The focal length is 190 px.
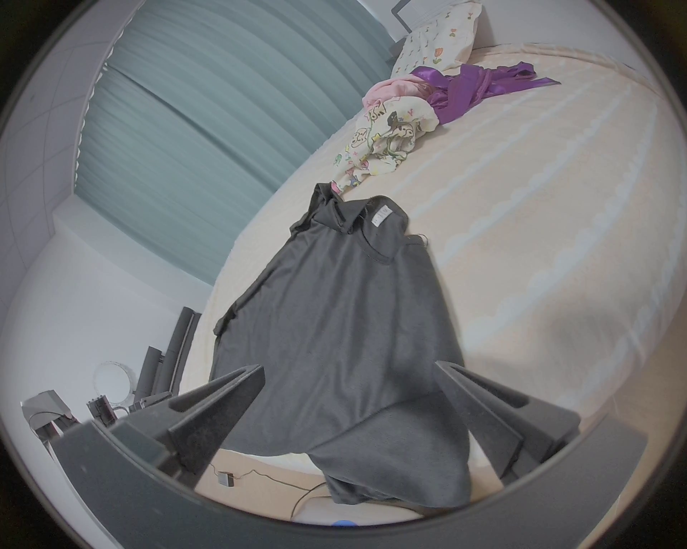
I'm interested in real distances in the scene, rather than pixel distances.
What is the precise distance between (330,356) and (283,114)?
5.566 feet

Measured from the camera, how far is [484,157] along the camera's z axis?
0.569 feet

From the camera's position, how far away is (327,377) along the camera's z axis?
17.7cm

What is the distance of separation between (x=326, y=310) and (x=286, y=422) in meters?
0.148

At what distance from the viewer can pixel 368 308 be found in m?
0.189

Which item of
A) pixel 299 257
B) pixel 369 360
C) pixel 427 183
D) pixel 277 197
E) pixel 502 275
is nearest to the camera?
pixel 502 275

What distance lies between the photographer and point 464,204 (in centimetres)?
16.8

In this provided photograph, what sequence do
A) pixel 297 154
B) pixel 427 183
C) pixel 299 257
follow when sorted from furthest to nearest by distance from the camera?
pixel 297 154 > pixel 299 257 > pixel 427 183

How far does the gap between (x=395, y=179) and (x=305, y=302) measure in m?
0.245

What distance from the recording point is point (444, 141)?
0.243 meters

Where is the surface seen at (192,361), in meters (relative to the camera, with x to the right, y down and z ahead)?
(-0.693, 0.402, 0.661)

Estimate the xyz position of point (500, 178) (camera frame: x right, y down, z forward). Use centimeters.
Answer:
(17.0, -10.4, 14.8)

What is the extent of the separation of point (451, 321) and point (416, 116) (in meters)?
0.311

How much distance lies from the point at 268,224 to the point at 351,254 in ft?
2.180

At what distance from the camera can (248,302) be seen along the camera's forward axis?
1.468 ft

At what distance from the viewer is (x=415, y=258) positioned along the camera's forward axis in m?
0.173

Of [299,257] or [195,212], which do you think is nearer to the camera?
[299,257]

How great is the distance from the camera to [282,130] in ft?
4.015

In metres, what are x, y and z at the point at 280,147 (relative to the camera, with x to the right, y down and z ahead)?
(-0.523, -1.060, 1.321)

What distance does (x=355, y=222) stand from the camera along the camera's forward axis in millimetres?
281

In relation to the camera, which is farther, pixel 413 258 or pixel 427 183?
pixel 427 183

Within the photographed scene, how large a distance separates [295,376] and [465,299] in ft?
0.668
